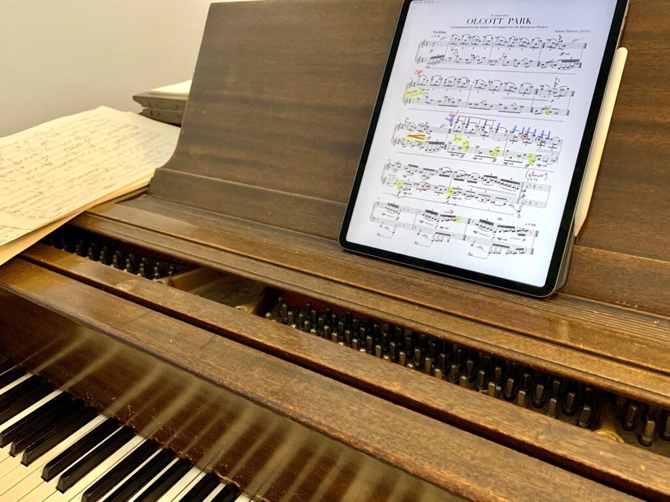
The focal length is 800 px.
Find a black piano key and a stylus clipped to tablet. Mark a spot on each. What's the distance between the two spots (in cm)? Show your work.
Black piano key: pixel (93, 458), depth ≈ 65.7 cm
Stylus clipped to tablet: pixel (600, 138), depth ≈ 62.1 cm
Difference in the image plane ≈ 48.3 cm
Depth difference = 65.7 - 62.1 = 3.6 cm
Distance = √(difference in the image plane² + depth difference²) = √(48.3² + 3.6²) = 48.4 cm
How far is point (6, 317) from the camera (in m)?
0.73
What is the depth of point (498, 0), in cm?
67.1
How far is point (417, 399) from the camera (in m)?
0.53
